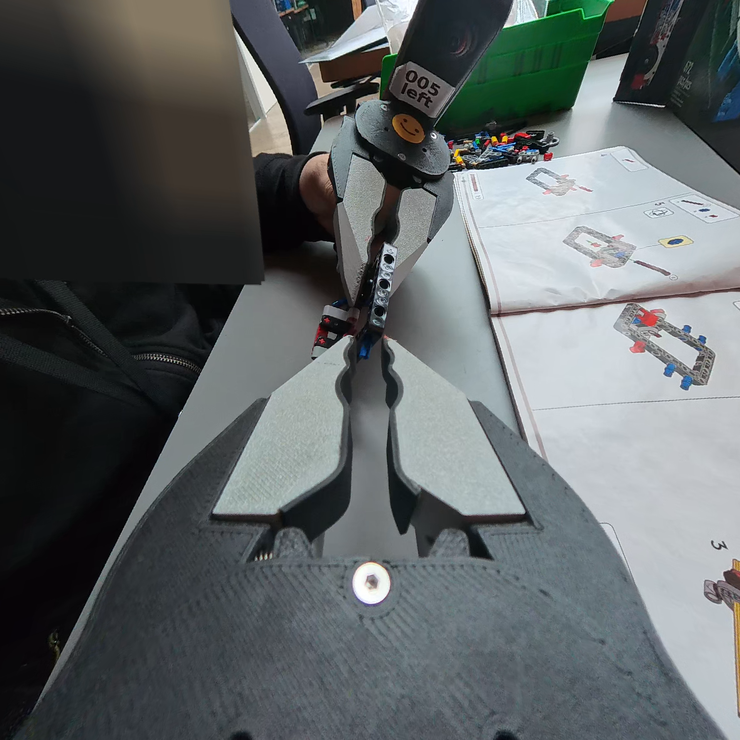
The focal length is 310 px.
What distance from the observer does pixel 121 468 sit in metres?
0.240

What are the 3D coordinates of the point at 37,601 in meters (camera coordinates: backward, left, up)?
(-0.236, 0.253, -0.176)

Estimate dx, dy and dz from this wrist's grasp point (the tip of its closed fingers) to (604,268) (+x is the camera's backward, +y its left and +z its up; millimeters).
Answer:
(-88, -182, 65)

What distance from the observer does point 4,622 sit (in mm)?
223

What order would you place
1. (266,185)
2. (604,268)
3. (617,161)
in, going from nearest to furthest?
(604,268) → (266,185) → (617,161)

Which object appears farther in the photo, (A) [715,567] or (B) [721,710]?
(A) [715,567]

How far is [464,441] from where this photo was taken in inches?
3.19

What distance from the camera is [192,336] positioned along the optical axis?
308 mm

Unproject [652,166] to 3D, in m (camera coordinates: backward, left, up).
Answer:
(-0.323, -0.294, 0.212)

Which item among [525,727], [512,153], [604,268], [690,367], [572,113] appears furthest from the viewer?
[572,113]

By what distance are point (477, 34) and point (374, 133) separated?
72 mm

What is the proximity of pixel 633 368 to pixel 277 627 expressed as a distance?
23.2 centimetres

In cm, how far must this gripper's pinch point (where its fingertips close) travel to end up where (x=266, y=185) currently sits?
25.5

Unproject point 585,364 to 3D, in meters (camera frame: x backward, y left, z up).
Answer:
(-0.199, -0.138, 0.004)

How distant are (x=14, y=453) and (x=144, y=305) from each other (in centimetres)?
14.9

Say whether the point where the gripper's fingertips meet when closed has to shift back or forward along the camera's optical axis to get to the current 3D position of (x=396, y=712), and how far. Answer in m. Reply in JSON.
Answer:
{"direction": "back", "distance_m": 0.115}

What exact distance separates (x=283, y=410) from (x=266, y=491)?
27mm

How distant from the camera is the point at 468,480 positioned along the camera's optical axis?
71 millimetres

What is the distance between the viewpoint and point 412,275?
0.295 meters

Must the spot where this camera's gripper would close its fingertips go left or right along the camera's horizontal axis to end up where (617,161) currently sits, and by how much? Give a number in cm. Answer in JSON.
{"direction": "right", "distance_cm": 27.5}

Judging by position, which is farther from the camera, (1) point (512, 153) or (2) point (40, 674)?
(1) point (512, 153)

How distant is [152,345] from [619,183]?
0.481 m

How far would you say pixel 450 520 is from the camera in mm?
64

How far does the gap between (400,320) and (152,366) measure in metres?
0.216

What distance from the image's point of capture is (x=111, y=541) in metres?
0.256

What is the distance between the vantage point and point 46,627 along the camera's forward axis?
25.3 cm
